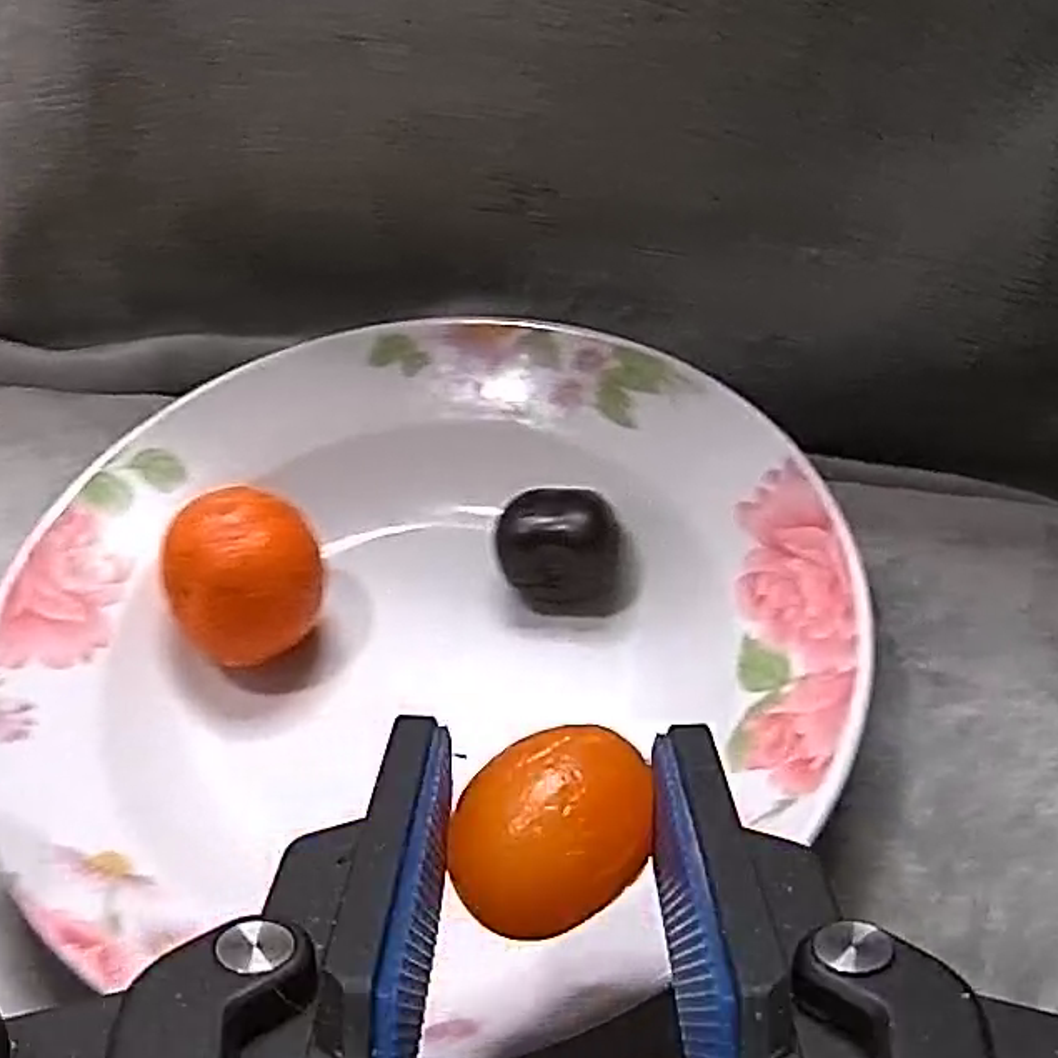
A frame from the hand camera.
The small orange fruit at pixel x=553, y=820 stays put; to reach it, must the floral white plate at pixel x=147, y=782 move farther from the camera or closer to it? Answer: Closer
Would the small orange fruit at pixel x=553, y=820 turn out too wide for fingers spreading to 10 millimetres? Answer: Yes
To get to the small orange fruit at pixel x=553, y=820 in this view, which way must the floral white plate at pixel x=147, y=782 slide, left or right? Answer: Right
